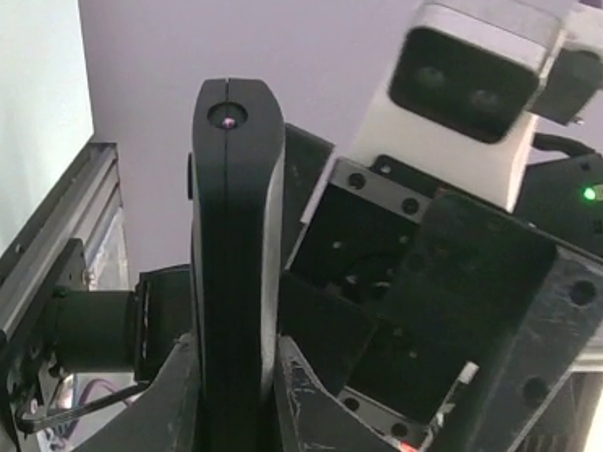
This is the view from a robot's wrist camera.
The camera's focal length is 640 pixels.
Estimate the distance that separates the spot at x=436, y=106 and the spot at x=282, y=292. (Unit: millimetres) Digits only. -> 82
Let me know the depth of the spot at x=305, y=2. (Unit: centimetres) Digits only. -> 67.1
